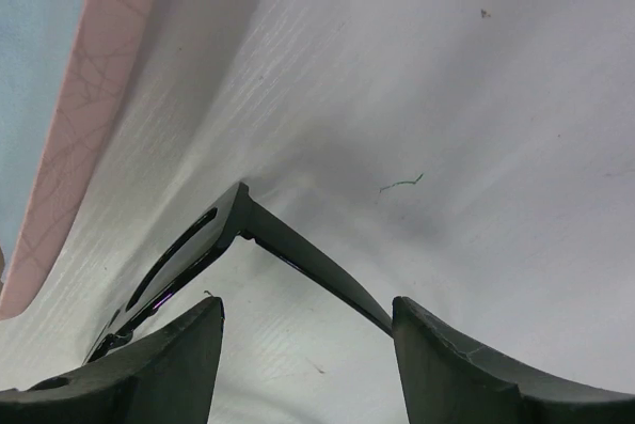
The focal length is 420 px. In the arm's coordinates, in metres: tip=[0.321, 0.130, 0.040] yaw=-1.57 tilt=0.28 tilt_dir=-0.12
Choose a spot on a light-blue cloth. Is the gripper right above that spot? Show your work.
Light-blue cloth: pixel (21, 37)
Where the gripper would land: (305, 254)
Error right in the picture ≈ -0.077 m
Error up in the picture ≈ 0.084 m
Picture right, in the arm's axes = (cos(yaw), sin(yaw)) = (cos(-1.57), sin(-1.57)) = (0.001, -1.000)
Picture up, in the arm's axes = (-sin(yaw), cos(yaw)) = (1.000, 0.001)
Move = error right * picture right + error up * picture up = -0.077 * (0.001, -1.000) + 0.084 * (1.000, 0.001) = (0.084, 0.077) m
Goal = tip + move = (0.321, 0.130) + (0.084, 0.077) = (0.405, 0.207) m
Distance to move = sqrt(0.084^2 + 0.077^2) = 0.114 m
Lined up (within 0.02 m)? 0.114 >= 0.02, so no
